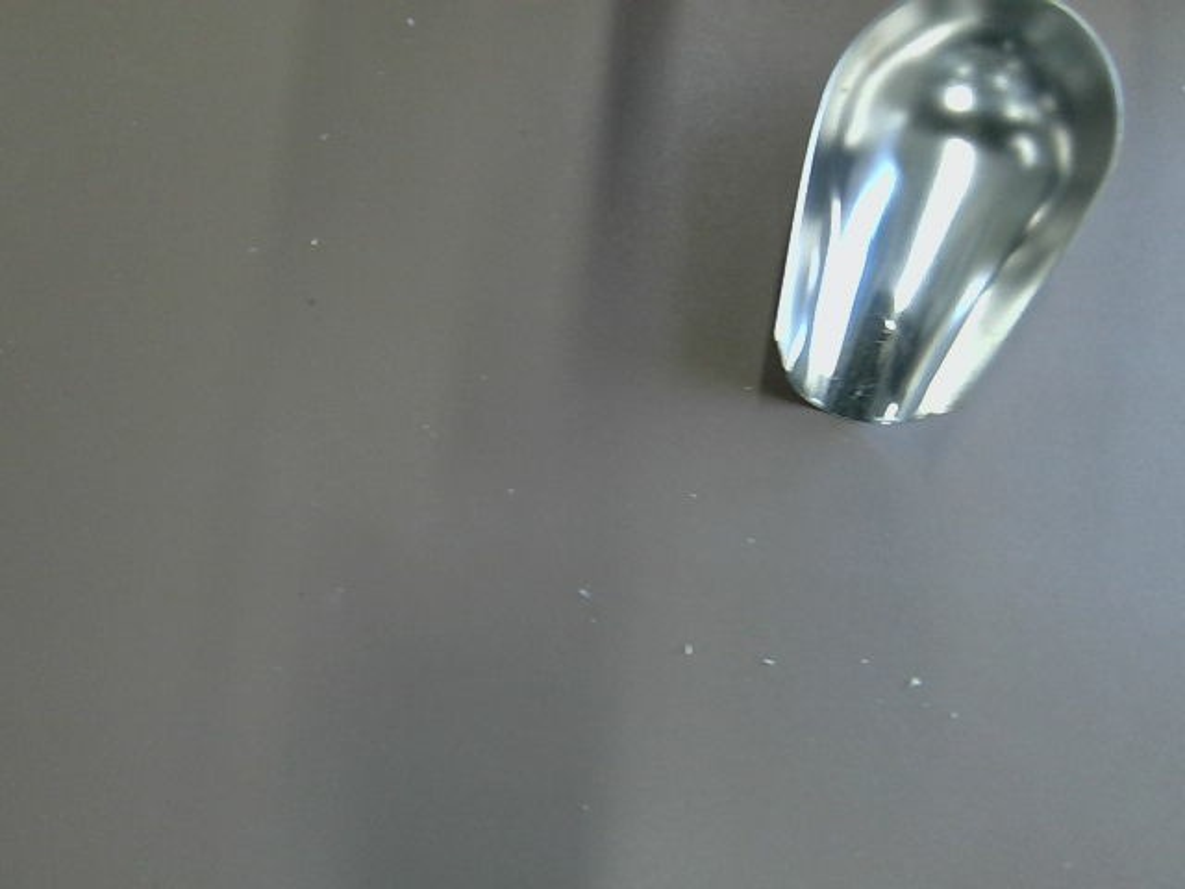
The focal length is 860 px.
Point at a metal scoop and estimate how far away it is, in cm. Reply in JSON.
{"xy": [965, 139], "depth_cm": 30.1}
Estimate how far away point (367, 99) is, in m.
0.332
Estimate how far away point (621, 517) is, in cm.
31.3
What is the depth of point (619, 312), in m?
0.321
